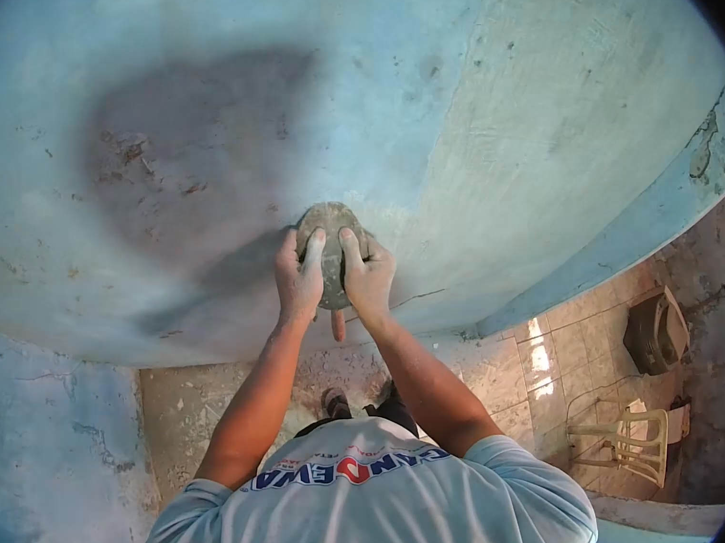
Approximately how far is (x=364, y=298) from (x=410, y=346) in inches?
3.82

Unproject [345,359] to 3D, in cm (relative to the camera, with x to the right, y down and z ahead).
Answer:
(-8.3, 45.2, 146.1)

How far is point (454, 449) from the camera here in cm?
35.1

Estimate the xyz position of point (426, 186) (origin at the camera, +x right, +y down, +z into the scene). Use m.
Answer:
(0.094, -0.124, 0.412)

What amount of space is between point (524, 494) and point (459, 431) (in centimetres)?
18.6

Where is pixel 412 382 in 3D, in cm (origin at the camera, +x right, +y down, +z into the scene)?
(7.5, 16.0, 39.9)

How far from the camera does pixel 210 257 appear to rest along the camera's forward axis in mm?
467

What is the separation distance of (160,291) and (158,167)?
1.285 ft

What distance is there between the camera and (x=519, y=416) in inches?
52.90

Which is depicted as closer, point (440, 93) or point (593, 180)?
point (440, 93)

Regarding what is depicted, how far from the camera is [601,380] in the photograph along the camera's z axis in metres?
1.390

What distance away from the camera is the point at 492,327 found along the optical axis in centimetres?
138.7

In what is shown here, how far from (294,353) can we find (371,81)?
0.353 metres

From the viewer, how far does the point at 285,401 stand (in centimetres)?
38.6

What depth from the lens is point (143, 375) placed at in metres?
1.246

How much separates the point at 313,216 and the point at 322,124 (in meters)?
0.152

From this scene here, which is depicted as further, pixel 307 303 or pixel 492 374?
pixel 492 374

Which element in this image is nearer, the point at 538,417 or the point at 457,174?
the point at 457,174

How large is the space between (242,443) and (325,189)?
370mm

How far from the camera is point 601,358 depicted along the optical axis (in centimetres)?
145.2

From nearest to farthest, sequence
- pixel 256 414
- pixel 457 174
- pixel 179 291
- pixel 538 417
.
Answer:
pixel 256 414, pixel 457 174, pixel 179 291, pixel 538 417

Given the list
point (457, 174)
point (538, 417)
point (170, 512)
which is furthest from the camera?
point (538, 417)

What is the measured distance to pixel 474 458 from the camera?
0.278m
